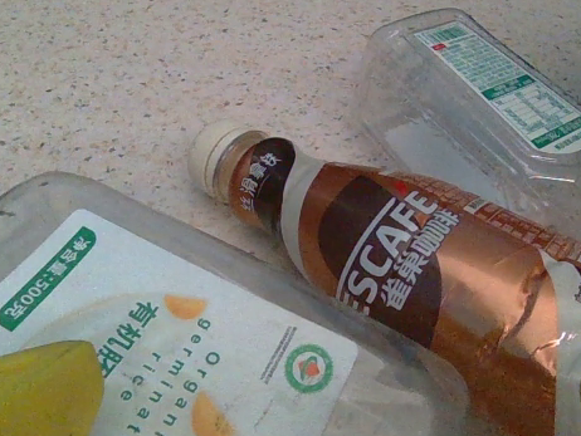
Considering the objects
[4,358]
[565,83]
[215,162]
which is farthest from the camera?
[565,83]

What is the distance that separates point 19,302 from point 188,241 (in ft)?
0.137

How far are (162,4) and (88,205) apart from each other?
0.712ft

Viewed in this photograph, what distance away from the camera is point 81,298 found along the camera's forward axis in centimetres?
12.6

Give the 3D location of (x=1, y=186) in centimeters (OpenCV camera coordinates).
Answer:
(-12.1, -1.4, 21.6)

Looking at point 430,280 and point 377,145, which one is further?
point 377,145

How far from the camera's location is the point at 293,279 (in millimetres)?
134

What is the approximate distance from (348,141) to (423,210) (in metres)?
0.106

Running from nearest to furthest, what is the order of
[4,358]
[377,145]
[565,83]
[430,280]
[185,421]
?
[4,358], [185,421], [430,280], [377,145], [565,83]

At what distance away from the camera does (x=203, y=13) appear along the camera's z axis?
30.8cm

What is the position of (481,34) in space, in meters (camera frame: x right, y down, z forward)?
(0.080, -0.077, 0.194)

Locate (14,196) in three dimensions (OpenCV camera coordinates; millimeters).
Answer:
(-78, -6, 144)

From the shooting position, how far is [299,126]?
0.803 ft

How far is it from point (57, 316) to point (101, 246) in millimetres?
20

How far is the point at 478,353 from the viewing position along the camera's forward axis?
12.3 cm

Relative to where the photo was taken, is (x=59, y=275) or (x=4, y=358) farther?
(x=59, y=275)

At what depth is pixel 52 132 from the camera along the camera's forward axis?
0.236 meters

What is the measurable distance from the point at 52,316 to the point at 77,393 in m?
0.036

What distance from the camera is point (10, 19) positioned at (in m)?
0.294

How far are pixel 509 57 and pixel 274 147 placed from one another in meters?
0.102

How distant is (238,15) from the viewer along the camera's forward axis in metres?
0.308

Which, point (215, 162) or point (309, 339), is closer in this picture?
point (309, 339)

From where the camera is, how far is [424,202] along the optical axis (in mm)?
142
